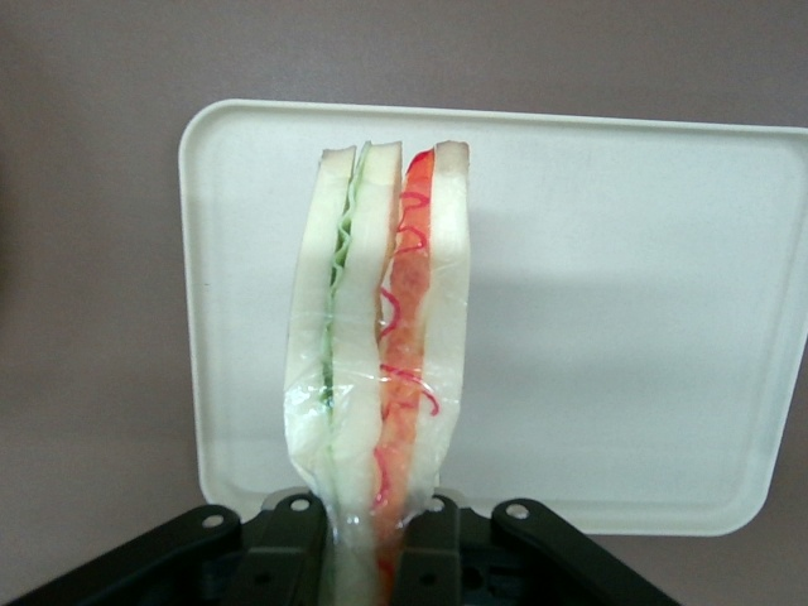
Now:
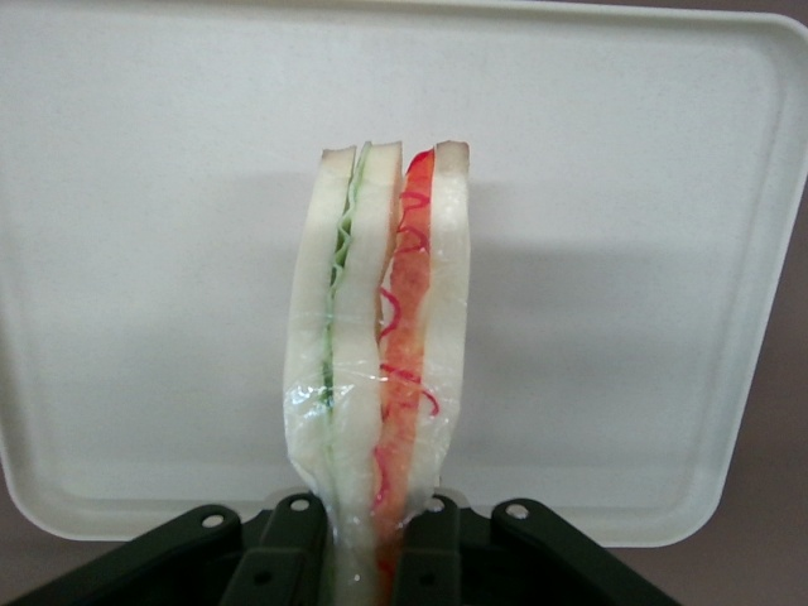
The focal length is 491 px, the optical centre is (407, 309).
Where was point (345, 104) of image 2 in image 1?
[485, 189]
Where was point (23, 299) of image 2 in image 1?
[230, 333]
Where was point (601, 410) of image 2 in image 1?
[671, 420]
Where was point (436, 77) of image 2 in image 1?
[553, 170]
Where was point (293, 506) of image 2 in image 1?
on the gripper
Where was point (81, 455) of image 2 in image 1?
[258, 456]
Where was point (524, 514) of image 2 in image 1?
on the gripper
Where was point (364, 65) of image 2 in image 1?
[501, 162]
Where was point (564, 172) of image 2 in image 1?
[646, 238]
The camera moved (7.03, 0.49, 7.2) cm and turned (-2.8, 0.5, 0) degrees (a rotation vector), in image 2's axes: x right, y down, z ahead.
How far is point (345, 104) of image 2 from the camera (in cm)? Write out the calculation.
Same point in image 1: (485, 189)
Lens distortion: small
Without the rotation = (485, 189) rotated by (2.8, -0.5, 0) degrees = (482, 163)
Shift in x = 482 - 345 = 137 px
Pixels from centre = 482 - 407 = 75 px
Depth = (focal length * move right - pixels from centre * move ahead) / shift = (491 * 7.03 - 75 * 7.2) / 137 = (3451.73 - 540) / 137 = 2911.73 / 137 = 21.3 cm
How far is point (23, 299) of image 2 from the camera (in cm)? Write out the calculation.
Same point in image 1: (230, 333)
Lens distortion: small
Without the rotation = (230, 333) rotated by (2.8, -0.5, 0) degrees = (225, 309)
Shift in x = 225 - 23 = 202 px
Pixels from centre = 225 - 407 = -182 px
Depth = (focal length * move right - pixels from centre * move ahead) / shift = (491 * 7.03 - (-182) * 7.2) / 202 = (3451.73 - (-1310.4)) / 202 = 4762.13 / 202 = 23.6 cm
